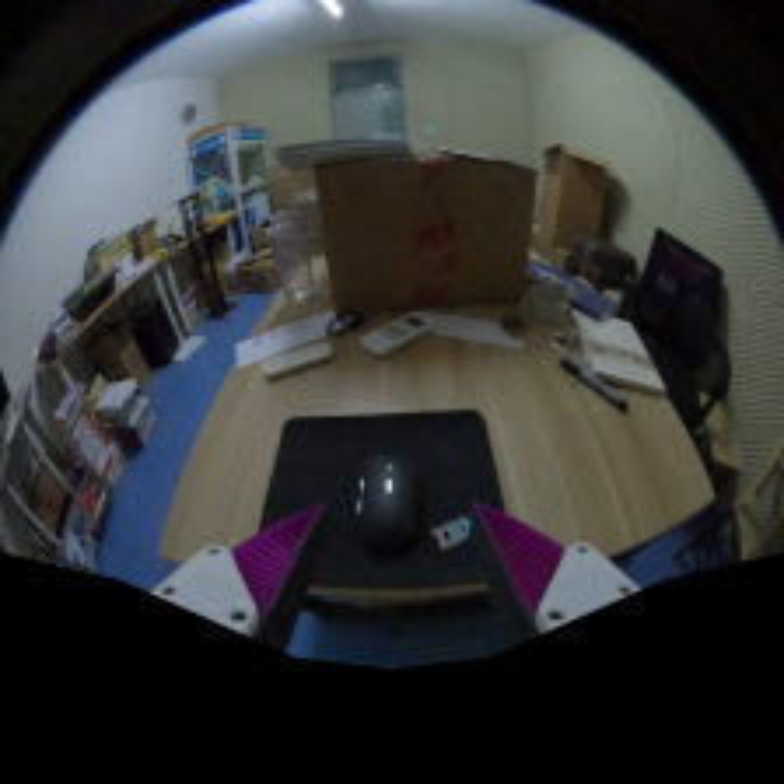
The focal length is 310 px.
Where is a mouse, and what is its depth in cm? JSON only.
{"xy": [386, 505], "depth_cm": 26.1}
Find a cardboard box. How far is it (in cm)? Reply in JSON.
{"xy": [453, 229], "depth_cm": 48.6}
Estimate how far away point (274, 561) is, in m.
0.10
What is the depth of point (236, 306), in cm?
230.1
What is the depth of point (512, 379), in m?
0.44
